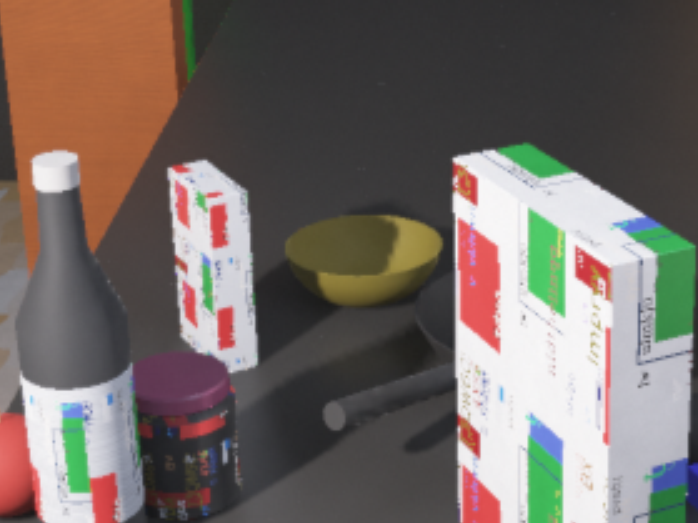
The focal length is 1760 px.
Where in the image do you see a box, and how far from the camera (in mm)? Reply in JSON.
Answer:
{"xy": [574, 399], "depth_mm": 1087}

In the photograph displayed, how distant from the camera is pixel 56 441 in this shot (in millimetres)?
1203

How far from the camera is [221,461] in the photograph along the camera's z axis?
1299 mm

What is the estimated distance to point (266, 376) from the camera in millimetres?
1517

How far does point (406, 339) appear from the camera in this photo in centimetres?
157.3

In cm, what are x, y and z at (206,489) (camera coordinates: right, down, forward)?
(-10.5, 16.7, 129.8)

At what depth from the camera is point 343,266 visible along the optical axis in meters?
1.70

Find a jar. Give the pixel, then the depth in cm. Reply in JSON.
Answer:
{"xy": [186, 436], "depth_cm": 127.6}

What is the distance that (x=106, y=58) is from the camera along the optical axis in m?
2.90

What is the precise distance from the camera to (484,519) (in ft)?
4.11

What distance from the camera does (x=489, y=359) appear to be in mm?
1191
